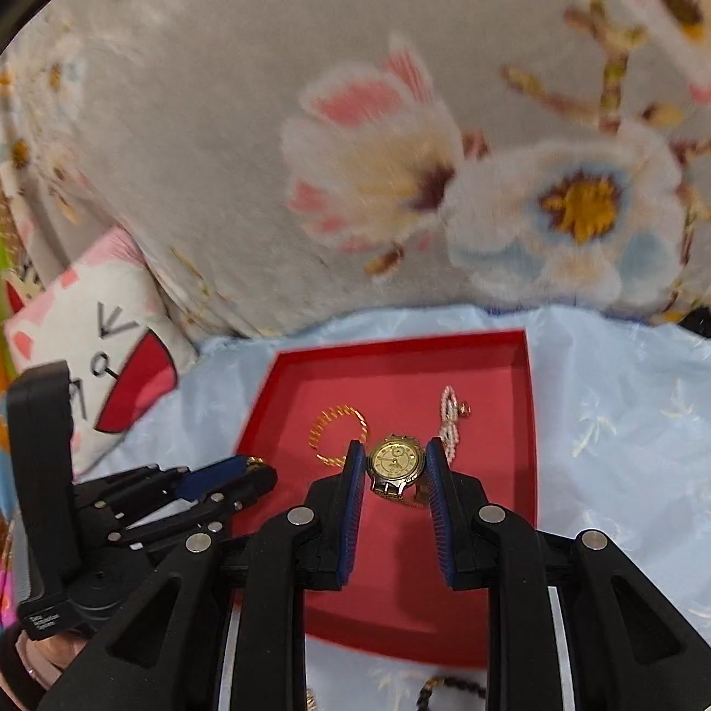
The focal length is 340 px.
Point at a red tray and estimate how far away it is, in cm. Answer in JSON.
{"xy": [395, 608], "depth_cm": 19.5}
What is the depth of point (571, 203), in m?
0.217
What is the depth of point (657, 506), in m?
0.176
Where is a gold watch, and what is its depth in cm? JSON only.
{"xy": [395, 462], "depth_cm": 12.4}
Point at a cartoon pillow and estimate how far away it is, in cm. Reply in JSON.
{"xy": [113, 366], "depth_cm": 39.0}
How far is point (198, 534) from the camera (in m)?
0.067
